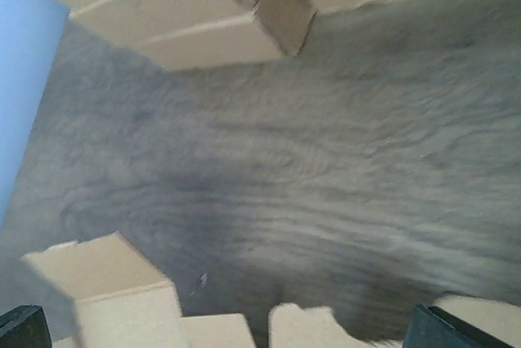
Prompt: How far must the fingertips go to be at the cardboard lid at x=94, y=270? In millimetres, please. Digits only.
Response: 206

